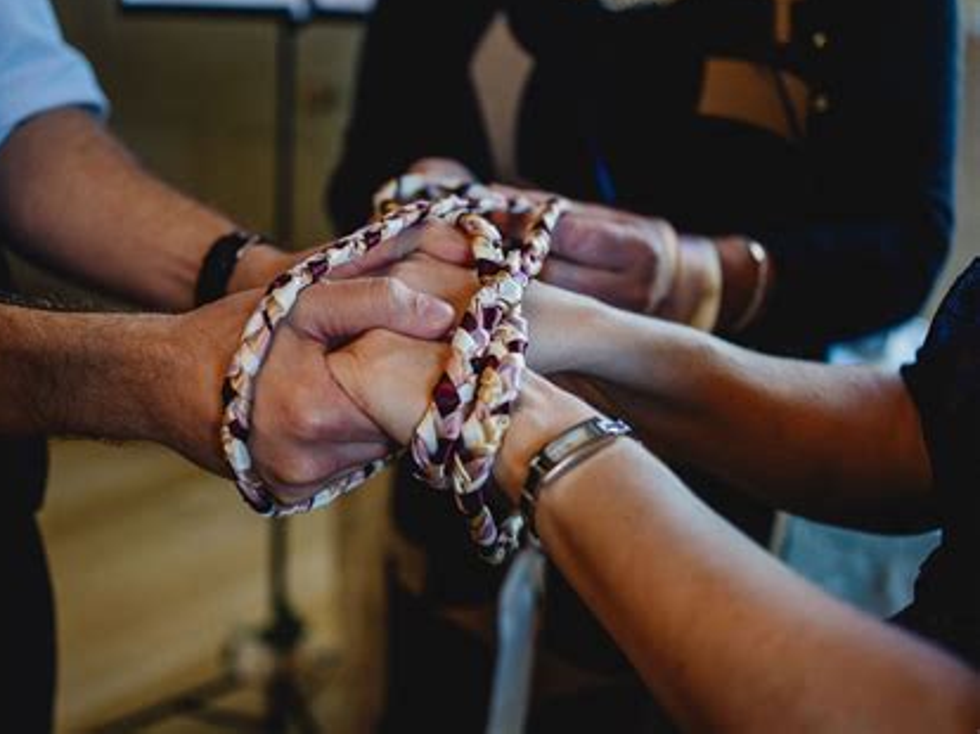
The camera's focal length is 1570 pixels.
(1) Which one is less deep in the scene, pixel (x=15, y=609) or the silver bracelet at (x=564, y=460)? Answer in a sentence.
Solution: Between pixel (x=15, y=609) and the silver bracelet at (x=564, y=460), the one closer to the camera is the silver bracelet at (x=564, y=460).
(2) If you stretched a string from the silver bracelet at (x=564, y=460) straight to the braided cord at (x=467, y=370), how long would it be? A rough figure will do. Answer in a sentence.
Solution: In the real scene, the silver bracelet at (x=564, y=460) and the braided cord at (x=467, y=370) are separated by 8 cm, point to point.
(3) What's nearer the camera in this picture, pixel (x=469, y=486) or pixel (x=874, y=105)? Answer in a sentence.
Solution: Between pixel (x=469, y=486) and pixel (x=874, y=105), the one that comes first in depth is pixel (x=469, y=486).
